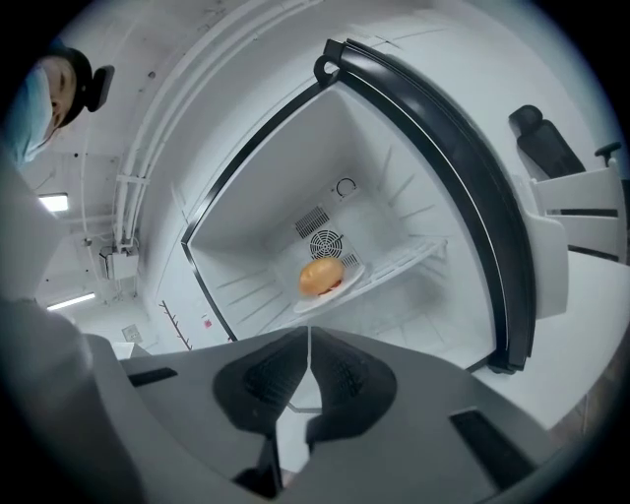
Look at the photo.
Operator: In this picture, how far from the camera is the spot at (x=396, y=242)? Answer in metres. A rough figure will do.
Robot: 0.31 m
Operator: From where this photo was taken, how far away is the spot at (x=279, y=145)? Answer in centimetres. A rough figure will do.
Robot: 18 cm
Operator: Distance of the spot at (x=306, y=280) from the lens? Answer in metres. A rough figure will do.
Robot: 0.26 m
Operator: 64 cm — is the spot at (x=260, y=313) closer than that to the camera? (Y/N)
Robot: Y
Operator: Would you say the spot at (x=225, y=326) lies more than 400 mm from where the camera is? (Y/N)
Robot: N
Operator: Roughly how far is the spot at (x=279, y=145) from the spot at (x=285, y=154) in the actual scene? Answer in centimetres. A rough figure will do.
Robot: 2 cm
